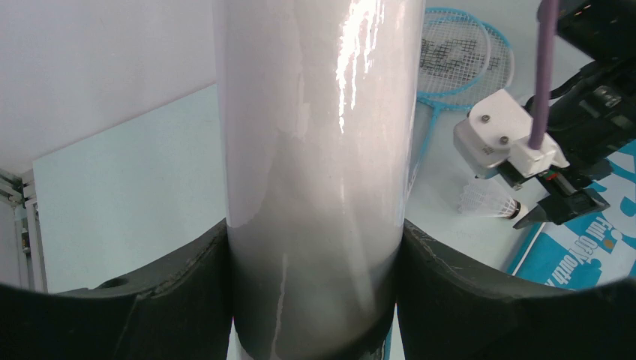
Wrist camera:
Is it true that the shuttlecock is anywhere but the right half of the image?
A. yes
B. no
B
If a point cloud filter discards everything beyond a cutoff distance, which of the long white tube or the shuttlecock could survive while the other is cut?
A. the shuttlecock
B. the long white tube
B
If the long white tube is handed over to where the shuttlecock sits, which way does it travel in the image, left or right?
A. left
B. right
B
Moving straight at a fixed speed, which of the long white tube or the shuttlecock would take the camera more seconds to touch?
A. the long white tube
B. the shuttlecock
B
